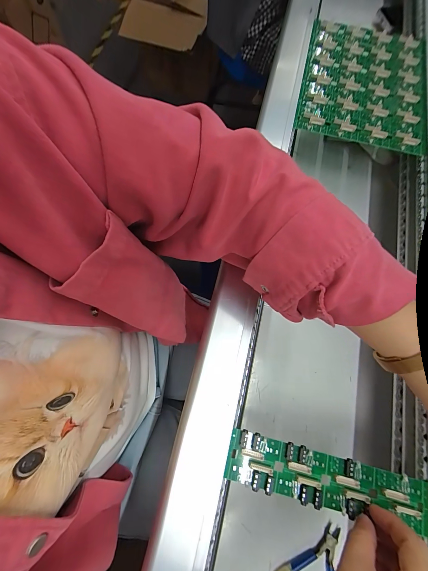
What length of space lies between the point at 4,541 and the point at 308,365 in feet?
1.087

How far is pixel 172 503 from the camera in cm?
25.7

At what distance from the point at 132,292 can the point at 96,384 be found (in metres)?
0.080

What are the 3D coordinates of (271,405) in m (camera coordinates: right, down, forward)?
(0.078, 0.163, 0.343)

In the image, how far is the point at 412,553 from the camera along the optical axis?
0.170 meters

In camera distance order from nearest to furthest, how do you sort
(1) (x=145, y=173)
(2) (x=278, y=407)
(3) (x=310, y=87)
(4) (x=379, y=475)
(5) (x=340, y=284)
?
(1) (x=145, y=173) → (5) (x=340, y=284) → (4) (x=379, y=475) → (2) (x=278, y=407) → (3) (x=310, y=87)

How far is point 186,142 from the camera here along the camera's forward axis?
15.9 cm

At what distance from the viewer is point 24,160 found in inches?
4.69

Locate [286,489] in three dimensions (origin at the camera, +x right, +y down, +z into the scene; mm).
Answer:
(64, 182, 224)

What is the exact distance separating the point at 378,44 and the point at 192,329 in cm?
56.6

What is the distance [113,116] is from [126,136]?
11 mm

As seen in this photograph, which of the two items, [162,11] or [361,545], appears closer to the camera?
[361,545]

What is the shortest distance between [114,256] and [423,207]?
381 millimetres

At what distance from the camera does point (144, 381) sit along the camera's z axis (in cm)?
33.1

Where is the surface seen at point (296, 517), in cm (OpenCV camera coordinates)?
(10.2, 28.7, 31.1)

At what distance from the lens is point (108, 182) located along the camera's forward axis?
5.62 inches

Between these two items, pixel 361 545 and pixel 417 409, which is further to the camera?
pixel 417 409

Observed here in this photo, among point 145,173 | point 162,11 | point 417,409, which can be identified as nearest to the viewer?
point 145,173

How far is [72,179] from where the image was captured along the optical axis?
0.439ft

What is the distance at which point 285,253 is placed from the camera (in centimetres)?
17.9

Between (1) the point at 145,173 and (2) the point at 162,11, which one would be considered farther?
(2) the point at 162,11

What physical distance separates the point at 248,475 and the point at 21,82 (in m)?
0.308

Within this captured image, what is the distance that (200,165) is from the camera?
163mm
